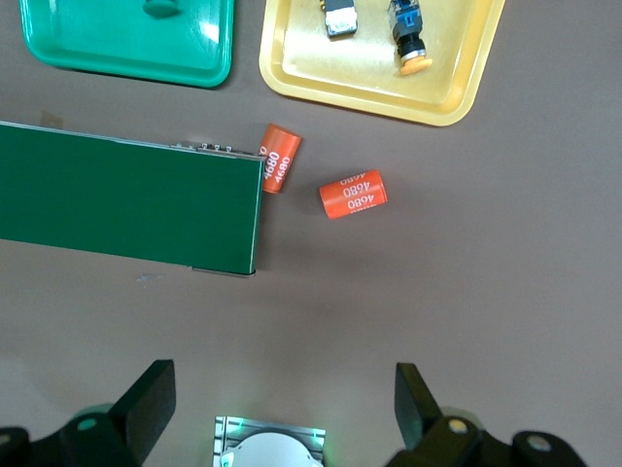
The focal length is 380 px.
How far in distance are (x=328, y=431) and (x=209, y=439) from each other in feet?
0.72

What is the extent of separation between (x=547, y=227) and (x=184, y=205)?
1.628ft

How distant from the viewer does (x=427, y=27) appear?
0.45 m

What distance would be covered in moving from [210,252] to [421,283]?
309 mm

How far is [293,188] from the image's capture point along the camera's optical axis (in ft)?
1.73

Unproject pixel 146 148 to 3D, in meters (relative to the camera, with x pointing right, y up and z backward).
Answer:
(-0.199, 0.103, -0.446)

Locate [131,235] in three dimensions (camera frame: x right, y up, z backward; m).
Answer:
(-0.234, -0.001, -0.482)

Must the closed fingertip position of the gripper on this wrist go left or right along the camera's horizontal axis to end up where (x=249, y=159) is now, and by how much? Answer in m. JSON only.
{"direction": "left", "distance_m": 0.066}

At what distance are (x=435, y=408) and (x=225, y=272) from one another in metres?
0.41

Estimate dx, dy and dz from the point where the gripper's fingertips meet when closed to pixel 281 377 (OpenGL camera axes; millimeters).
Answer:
(-43, -179, -468)

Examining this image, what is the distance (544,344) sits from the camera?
23.21 inches

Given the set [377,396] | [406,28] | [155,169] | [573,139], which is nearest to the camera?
[406,28]

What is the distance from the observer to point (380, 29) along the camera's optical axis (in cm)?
45.7

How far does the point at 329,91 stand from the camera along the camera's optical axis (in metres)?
0.47

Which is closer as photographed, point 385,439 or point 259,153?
point 259,153

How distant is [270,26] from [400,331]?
46.5cm

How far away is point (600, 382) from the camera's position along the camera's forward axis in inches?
23.93

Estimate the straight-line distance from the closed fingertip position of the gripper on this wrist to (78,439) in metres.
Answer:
0.08

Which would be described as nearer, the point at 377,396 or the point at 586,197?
the point at 586,197

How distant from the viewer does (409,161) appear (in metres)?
0.51

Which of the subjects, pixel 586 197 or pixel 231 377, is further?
pixel 231 377

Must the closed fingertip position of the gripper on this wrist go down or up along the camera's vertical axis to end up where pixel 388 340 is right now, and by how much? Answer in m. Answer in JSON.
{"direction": "down", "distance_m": 0.107}

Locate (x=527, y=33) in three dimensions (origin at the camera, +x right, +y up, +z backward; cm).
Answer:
(25.8, 24.4, -45.0)

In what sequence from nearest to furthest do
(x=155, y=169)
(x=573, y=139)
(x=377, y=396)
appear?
(x=155, y=169) < (x=573, y=139) < (x=377, y=396)

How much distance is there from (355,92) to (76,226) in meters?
0.40

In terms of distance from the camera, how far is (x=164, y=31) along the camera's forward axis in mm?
465

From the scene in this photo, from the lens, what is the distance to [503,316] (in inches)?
22.70
